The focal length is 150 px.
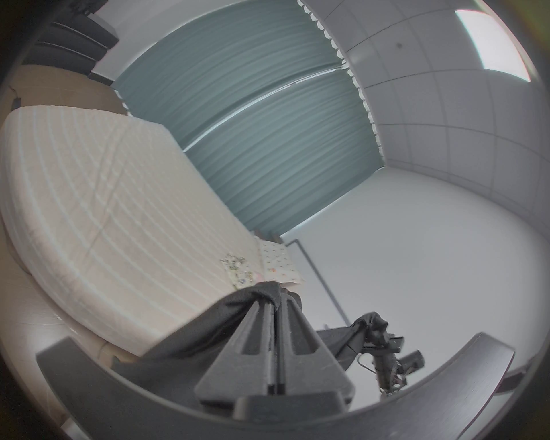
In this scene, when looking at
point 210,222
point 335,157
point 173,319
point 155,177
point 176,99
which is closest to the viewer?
point 173,319

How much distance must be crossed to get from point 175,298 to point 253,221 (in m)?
1.770

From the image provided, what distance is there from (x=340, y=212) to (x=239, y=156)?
61.41 inches

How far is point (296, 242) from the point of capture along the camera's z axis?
6.584ft

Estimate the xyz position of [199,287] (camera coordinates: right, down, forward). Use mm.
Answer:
(-324, 292, 569)

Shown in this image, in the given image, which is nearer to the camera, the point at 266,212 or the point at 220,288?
the point at 220,288

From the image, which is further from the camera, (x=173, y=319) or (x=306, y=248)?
(x=306, y=248)

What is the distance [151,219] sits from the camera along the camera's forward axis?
0.517 meters

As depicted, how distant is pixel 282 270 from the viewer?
1.466 meters

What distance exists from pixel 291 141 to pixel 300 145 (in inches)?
5.25

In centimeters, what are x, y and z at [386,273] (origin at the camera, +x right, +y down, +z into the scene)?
(97.8, 46.4, 106.3)

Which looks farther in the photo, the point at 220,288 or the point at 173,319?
the point at 220,288

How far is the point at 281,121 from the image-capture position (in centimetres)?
165.6

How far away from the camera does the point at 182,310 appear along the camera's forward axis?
41.3 cm

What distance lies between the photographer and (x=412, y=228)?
119.5 centimetres

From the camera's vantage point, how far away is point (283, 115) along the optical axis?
162.6 cm

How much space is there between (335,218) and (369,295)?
1.173 m

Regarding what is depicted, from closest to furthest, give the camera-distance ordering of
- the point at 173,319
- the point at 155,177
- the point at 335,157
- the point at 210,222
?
1. the point at 173,319
2. the point at 155,177
3. the point at 210,222
4. the point at 335,157

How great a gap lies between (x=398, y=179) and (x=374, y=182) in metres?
0.392

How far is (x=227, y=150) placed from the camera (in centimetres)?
167.5

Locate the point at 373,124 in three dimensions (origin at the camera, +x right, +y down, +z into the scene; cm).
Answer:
(160.7, -154.1, 186.7)

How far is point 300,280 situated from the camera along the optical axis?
1.474m

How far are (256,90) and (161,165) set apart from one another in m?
1.449
